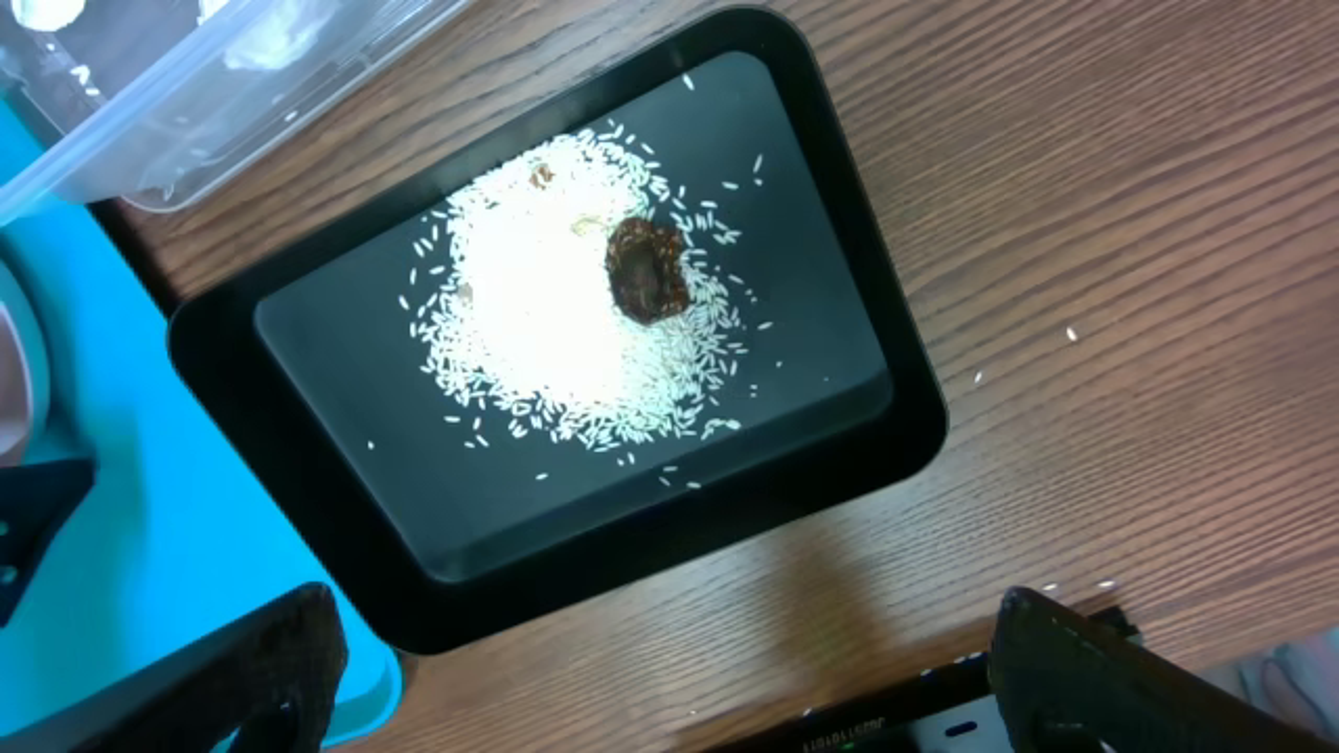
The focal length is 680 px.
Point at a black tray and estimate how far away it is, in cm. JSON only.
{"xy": [463, 546], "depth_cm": 34.2}
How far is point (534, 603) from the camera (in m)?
0.323
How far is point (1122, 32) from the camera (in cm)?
25.1
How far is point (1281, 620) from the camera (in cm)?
33.7
